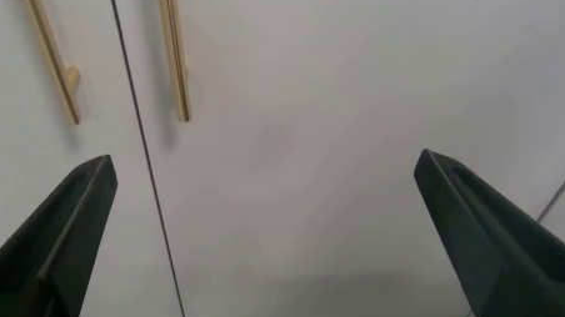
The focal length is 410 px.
Depth of the pale cupboard doors at (339, 142) from the viewer? about 35.5 cm
Which would the camera see as farther away: the spot at pixel (269, 243) or the spot at pixel (203, 110)? the spot at pixel (269, 243)
From where the camera sits, does the spot at pixel (376, 291) lie nearer than the spot at pixel (164, 260)? Yes or no? no
Estimate depth: the spot at pixel (519, 177). about 41.4 cm
